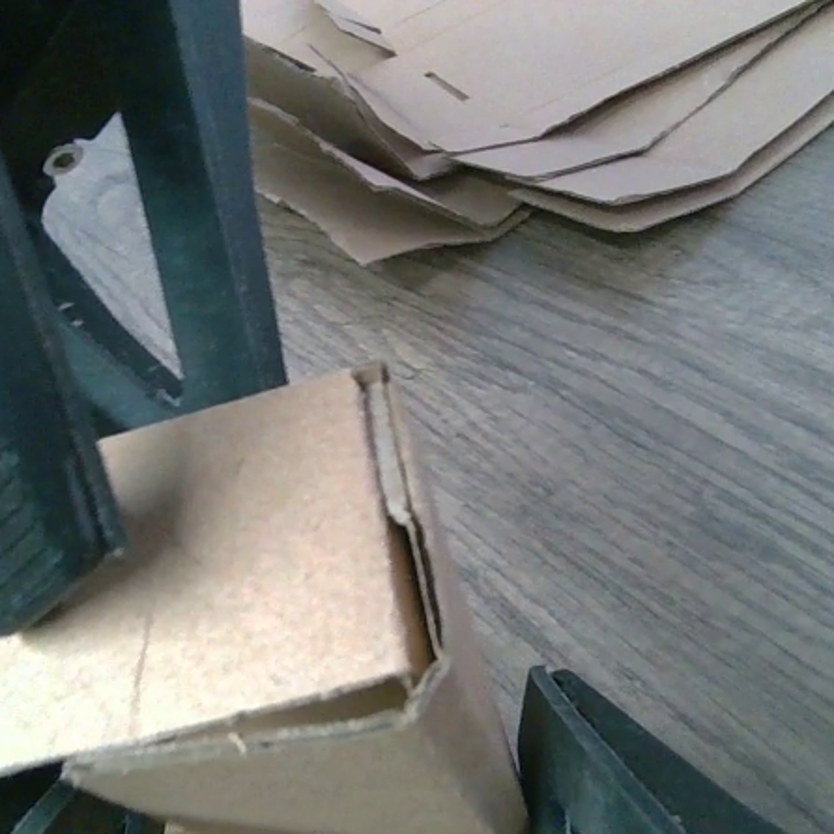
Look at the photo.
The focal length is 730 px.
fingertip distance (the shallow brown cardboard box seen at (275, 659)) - 2 in
